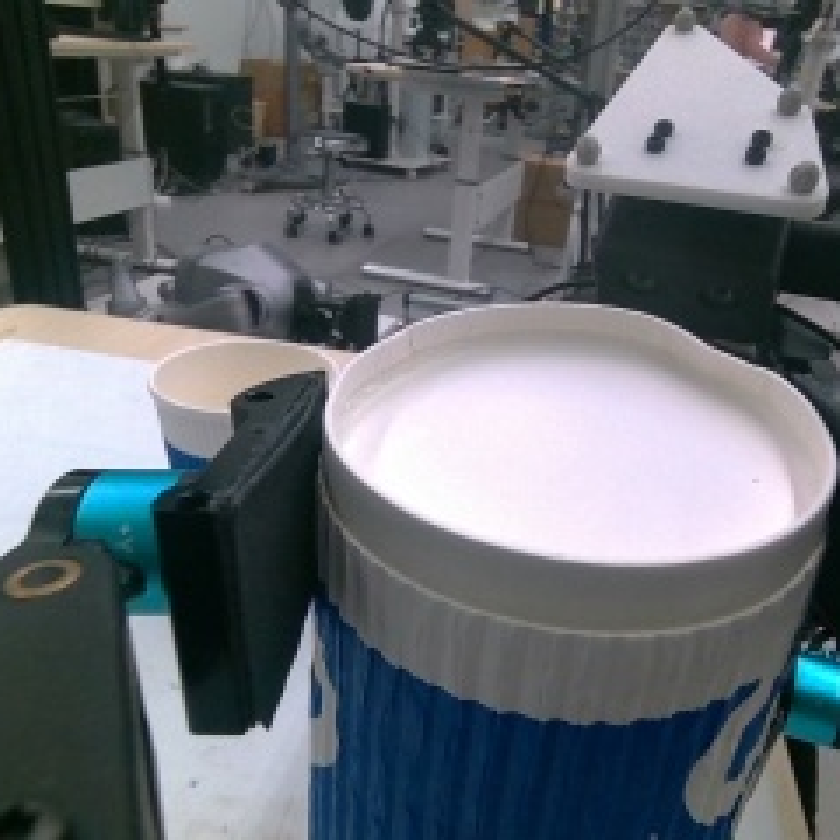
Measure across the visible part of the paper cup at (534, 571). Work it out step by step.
Physical size ~ 5.1 cm
Edges: (325, 569), (815, 574)
Size in pixels = sqrt((815 - 325)**2 + (574 - 569)**2) = 490 px
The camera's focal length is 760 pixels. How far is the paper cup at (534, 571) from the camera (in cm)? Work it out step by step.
Depth = focal length * physical size / size in pixels = 760 * 5.1 / 490 = 7.9 cm
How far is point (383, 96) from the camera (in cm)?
466.3
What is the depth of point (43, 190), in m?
1.218
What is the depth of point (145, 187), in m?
2.459
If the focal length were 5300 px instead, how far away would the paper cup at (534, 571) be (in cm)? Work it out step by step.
Depth = focal length * physical size / size in pixels = 5300 * 5.1 / 490 = 55.2 cm
